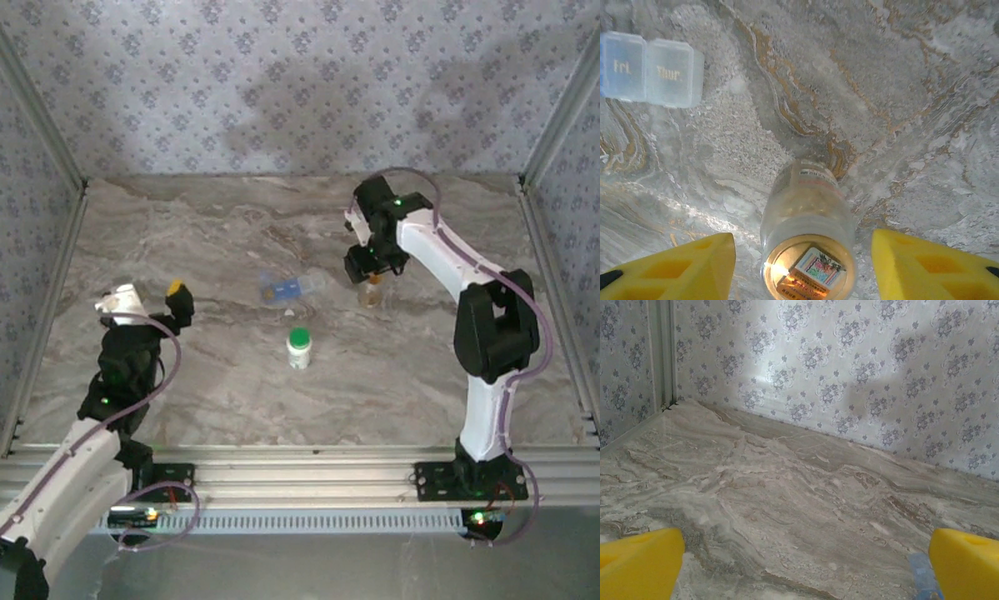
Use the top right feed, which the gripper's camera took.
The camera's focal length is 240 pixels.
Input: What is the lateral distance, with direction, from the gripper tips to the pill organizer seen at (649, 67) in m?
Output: 0.097 to the left
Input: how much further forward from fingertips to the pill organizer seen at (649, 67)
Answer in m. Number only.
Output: 0.092
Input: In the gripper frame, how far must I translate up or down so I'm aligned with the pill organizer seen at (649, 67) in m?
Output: 0.054 up
